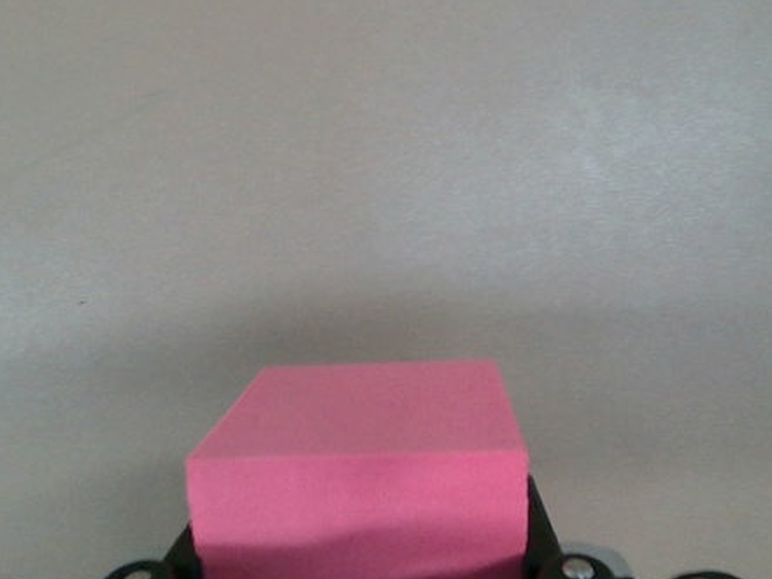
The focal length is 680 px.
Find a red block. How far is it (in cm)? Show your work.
Pixel: (357, 492)
Edge pixels: (192, 516), (525, 516)
Size in pixels = 525 - 192 = 333 px
Physical size ≈ 5.9 cm
Depth = focal length · physical size / size in pixels = 680 · 5.9 / 333 = 12.0 cm
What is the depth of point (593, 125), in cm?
25.2
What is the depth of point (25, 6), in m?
0.264
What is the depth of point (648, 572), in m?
0.252
